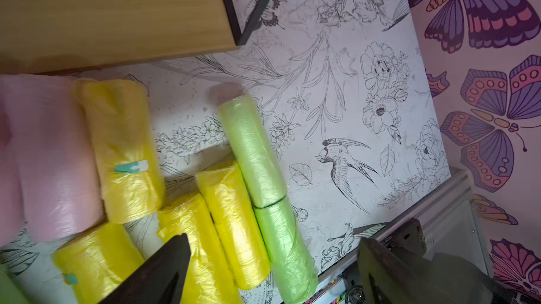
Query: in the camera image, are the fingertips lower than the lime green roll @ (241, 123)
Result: yes
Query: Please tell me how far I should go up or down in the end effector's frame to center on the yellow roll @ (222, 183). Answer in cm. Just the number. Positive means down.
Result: +6.4
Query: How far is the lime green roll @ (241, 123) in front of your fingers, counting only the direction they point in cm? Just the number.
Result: 16.4
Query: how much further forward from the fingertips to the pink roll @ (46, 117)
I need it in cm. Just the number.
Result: 10.3
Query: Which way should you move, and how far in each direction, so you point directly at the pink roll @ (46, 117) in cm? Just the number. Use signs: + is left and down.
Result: [+20.4, -2.1]
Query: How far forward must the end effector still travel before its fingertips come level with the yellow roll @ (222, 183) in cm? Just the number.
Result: 12.1
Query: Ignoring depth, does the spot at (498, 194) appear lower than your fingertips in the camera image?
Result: no
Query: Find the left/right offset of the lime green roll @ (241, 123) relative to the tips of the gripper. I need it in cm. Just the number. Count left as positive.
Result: +4.1
